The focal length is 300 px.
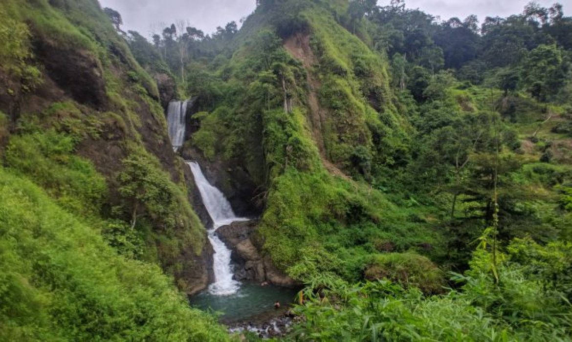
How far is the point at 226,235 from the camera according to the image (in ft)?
75.7

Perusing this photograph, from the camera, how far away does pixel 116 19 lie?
46.5m

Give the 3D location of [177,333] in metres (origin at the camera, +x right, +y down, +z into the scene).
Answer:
(-2.80, 4.20, 7.68)

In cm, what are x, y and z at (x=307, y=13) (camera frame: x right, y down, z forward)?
(281, -2032, 3850)

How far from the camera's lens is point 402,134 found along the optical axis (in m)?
33.5

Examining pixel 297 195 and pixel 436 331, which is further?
pixel 297 195

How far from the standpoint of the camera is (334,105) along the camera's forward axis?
31.4 meters

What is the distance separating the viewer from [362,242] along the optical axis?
21.2 m

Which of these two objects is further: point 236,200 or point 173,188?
point 236,200

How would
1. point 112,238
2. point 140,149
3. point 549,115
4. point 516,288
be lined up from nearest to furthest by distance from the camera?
point 516,288
point 112,238
point 140,149
point 549,115

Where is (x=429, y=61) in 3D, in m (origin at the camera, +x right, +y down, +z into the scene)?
(25.52, -19.50, 53.16)

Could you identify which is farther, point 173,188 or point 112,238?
point 173,188

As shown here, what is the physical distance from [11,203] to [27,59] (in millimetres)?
9910

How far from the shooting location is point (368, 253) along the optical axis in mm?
19969

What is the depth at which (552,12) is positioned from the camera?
178 feet

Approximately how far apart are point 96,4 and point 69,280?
110 ft

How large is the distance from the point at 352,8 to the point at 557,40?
1471 inches

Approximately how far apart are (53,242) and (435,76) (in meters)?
49.6

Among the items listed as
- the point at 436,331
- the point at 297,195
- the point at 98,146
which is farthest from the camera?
the point at 297,195

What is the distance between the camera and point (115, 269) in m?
9.27

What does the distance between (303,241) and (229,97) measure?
21.8 metres

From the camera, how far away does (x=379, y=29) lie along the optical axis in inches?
2094

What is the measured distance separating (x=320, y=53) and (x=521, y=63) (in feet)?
107
